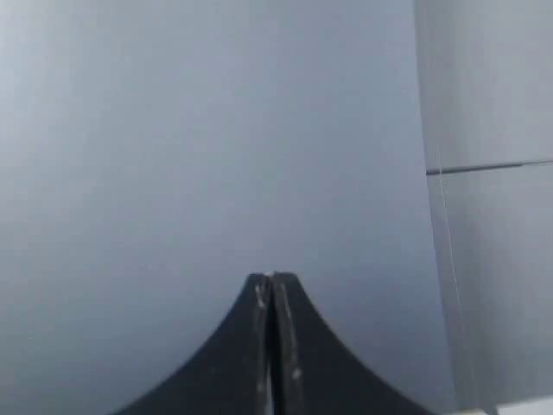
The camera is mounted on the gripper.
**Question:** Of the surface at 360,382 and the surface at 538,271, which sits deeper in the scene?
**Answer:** the surface at 538,271

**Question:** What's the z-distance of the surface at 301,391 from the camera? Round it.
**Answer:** 6 cm

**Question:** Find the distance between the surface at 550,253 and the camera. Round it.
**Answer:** 78 cm

